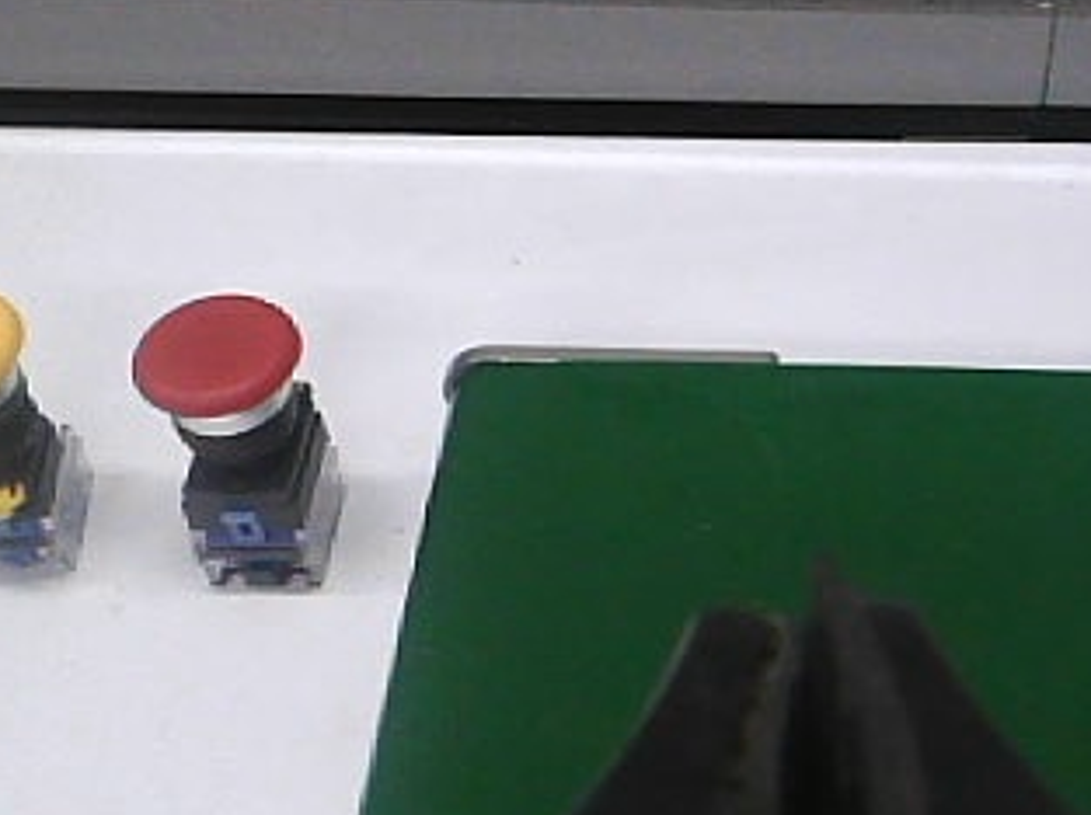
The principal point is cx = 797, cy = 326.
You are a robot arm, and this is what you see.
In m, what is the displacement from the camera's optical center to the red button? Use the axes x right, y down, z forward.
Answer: (-0.137, 0.006, 0.405)
